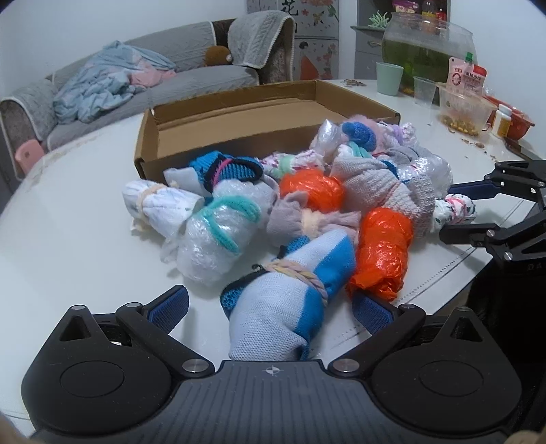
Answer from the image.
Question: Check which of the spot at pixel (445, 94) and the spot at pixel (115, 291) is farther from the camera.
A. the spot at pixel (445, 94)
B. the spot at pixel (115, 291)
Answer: A

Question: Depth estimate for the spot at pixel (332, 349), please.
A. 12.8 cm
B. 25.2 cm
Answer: A

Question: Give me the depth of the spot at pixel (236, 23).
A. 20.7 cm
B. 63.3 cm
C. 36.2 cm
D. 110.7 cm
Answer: D

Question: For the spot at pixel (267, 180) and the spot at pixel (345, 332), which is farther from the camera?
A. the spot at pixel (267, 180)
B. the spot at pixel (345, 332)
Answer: A

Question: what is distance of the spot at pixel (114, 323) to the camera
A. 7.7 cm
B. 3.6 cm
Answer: A

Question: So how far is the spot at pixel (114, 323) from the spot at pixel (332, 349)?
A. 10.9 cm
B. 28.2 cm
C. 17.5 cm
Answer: A

